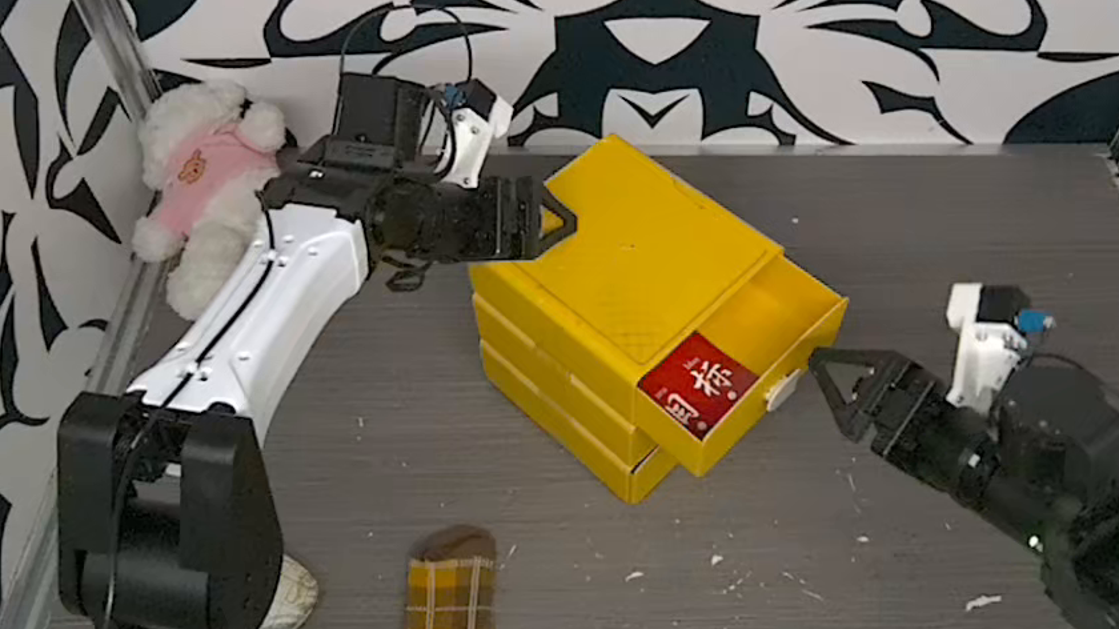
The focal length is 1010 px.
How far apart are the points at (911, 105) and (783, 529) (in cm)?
56.8
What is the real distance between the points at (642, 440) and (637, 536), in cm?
15.5
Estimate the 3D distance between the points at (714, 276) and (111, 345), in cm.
69.7
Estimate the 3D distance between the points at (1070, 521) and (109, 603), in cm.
51.3
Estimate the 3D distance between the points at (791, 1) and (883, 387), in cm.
58.0
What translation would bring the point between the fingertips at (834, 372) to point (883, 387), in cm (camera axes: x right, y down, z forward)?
1.2, -0.1, -9.5
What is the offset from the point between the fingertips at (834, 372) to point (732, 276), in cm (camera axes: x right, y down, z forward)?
-6.9, -7.1, 7.2
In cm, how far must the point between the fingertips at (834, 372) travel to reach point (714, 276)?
13.1
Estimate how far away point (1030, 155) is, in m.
1.25
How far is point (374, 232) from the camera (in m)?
0.66
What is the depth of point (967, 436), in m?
0.65
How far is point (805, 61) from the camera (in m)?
1.17
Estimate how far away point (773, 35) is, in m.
1.15
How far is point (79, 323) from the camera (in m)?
1.06
